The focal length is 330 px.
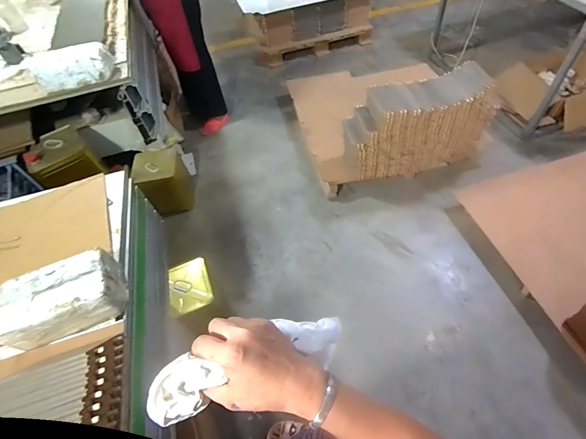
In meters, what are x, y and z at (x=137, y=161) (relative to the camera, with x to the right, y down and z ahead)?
(-0.871, -0.332, 1.954)

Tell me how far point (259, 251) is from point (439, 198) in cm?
112.5

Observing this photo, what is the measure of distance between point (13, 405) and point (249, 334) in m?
0.476

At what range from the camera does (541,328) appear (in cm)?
137.5

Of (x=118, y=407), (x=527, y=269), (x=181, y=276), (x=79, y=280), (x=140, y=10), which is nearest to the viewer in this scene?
(x=118, y=407)

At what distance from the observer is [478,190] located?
6.324 feet

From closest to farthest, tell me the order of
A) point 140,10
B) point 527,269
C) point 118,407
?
point 118,407 → point 527,269 → point 140,10

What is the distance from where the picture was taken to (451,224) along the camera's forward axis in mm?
1763

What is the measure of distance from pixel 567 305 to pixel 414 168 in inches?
43.48

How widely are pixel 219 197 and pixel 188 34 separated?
3.249ft

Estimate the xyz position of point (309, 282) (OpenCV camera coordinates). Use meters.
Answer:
(0.096, 0.334, 1.744)

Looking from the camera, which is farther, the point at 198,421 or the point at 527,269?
the point at 527,269

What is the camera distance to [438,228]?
1.797 metres

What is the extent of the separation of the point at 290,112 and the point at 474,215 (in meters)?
1.592

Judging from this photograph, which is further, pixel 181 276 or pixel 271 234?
pixel 271 234

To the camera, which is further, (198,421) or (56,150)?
(56,150)

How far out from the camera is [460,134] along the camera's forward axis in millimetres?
1789

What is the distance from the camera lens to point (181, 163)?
2.055m

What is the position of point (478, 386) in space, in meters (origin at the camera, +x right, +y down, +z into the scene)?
(0.784, 0.703, 1.316)

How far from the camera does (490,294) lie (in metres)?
1.393

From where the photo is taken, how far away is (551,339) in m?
1.347

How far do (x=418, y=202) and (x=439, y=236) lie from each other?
12.06 inches

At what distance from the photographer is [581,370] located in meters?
1.257
